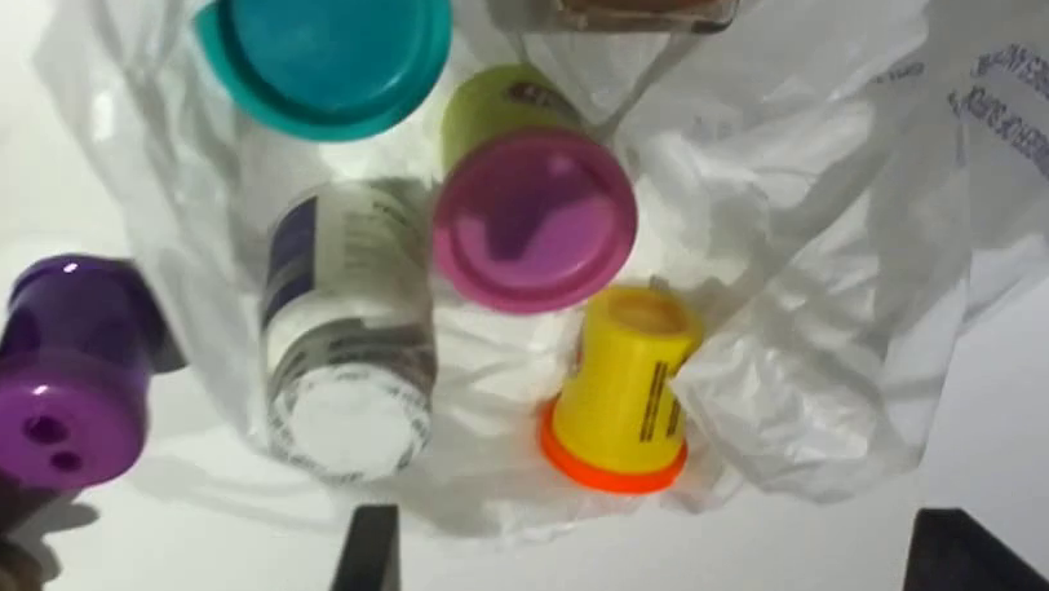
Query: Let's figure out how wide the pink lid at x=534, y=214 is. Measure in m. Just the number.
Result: 0.047
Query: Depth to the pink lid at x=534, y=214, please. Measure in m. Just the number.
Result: 0.217
